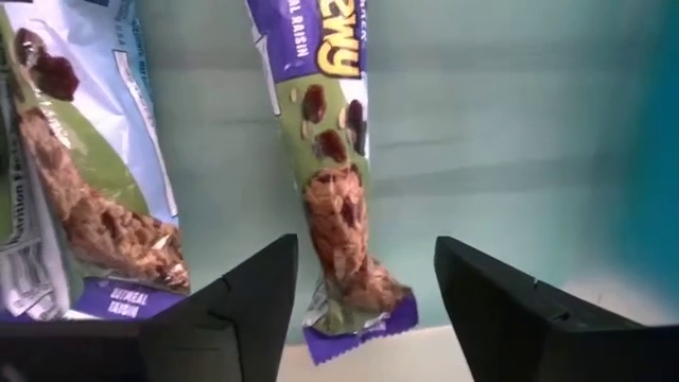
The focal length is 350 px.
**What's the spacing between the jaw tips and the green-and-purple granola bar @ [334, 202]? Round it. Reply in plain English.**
I'd put it at 1 inch.

